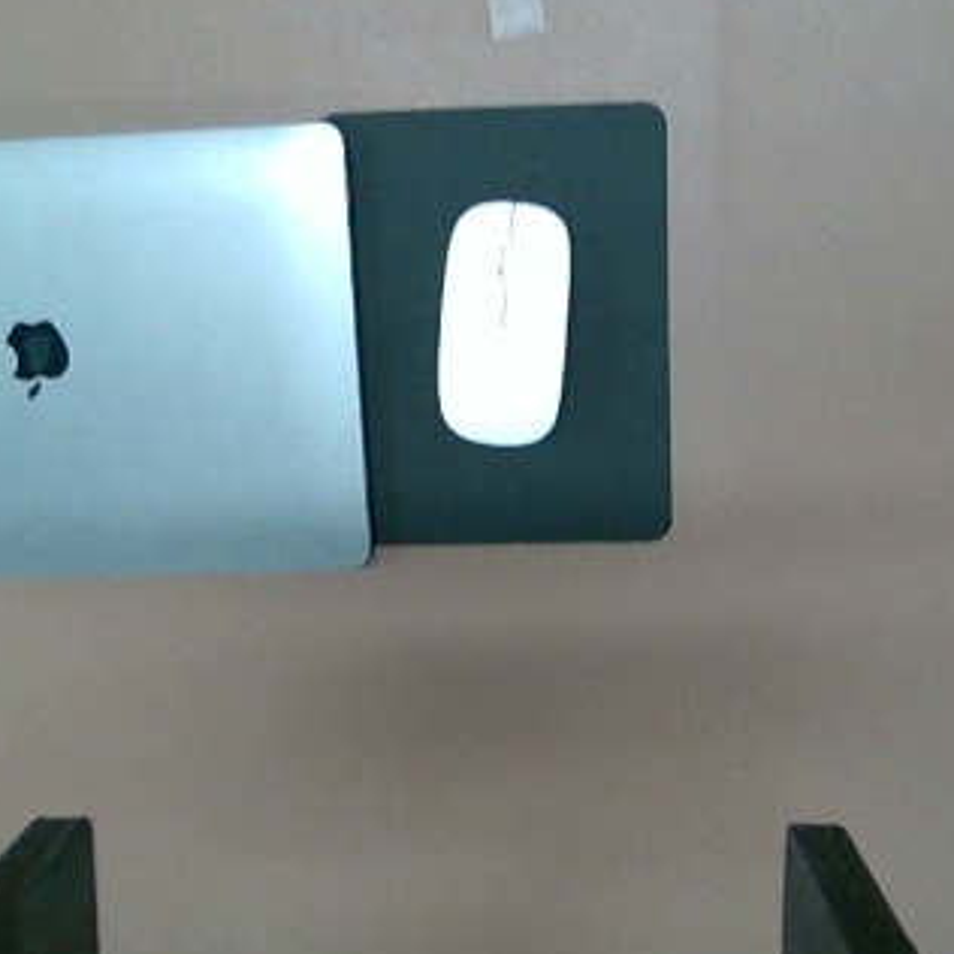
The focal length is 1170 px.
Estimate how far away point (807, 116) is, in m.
0.534
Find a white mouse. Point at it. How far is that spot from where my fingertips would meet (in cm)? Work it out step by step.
Where the fingertips would meet: pixel (443, 851), depth ≈ 16.4 cm
White mouse: pixel (511, 258), depth ≈ 54.3 cm
Forward = object depth - fingertip depth = 54.3 - 16.4 = 37.9 cm
Right of the fingertips ≈ 0.8 cm
Down from the fingertips ≈ -13.2 cm
Distance = sqrt(forward^2 + right^2 + down^2) = sqrt(37.9^2 + 0.8^2 + (-13.2)^2) = 40.1 cm
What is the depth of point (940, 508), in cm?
55.8
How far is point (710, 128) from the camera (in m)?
0.538
